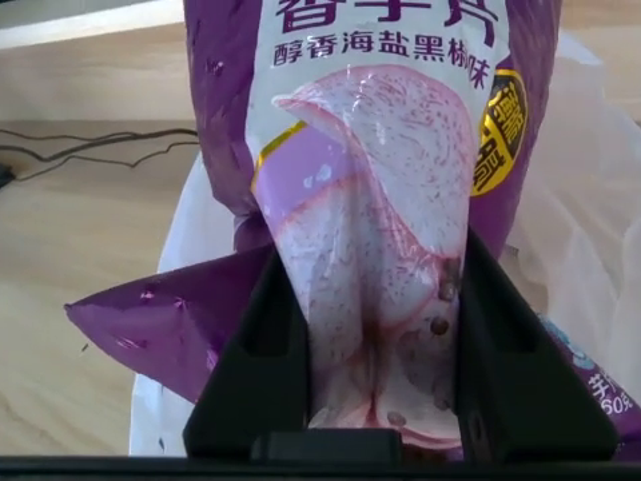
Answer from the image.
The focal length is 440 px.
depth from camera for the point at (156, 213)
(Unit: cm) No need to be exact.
roughly 48 centimeters
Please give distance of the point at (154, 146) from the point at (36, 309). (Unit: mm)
roughly 290 millimeters
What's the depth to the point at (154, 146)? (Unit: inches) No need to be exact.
roughly 24 inches
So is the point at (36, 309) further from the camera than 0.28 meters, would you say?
yes
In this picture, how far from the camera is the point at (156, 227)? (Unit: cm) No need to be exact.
roughly 46 centimeters
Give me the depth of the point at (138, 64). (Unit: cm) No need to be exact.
roughly 61 centimeters
